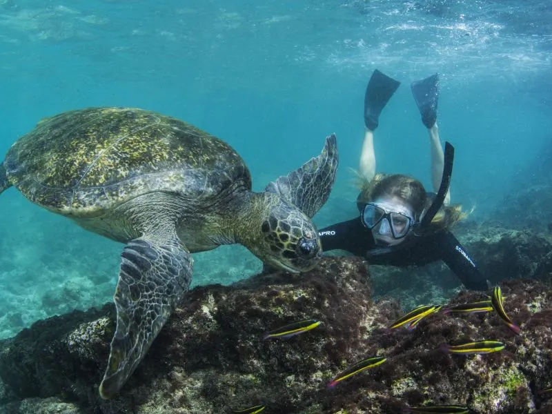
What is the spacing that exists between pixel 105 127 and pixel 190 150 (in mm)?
1194

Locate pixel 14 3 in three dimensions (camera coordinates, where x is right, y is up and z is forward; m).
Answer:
(-14.86, 11.55, 19.16)

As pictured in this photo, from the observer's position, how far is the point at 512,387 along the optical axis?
74.6 inches

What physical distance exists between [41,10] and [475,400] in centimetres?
2710

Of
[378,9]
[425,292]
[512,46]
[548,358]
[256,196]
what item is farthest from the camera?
[512,46]

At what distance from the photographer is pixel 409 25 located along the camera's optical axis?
71.5 feet

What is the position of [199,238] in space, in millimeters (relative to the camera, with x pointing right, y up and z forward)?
(-948, -390, 4251)

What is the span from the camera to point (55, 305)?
11.0 metres

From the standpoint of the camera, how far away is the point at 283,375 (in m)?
2.46

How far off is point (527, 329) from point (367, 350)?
3.21 ft

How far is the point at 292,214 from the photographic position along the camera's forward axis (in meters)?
3.31

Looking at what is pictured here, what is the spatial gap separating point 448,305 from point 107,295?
37.3 feet

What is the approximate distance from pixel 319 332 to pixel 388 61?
109 feet

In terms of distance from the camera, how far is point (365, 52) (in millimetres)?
28870

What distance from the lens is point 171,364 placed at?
2.70m

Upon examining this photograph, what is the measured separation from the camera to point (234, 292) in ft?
9.09

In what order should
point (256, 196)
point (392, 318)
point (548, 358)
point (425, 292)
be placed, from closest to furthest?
point (548, 358), point (392, 318), point (256, 196), point (425, 292)

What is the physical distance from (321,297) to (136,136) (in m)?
2.90

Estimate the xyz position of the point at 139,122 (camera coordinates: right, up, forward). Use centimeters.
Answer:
(-177, 109, 443)

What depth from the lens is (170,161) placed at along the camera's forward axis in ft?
12.7

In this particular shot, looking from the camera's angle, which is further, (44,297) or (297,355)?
(44,297)

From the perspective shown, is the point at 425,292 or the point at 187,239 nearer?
the point at 187,239

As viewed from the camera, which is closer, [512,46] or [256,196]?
[256,196]
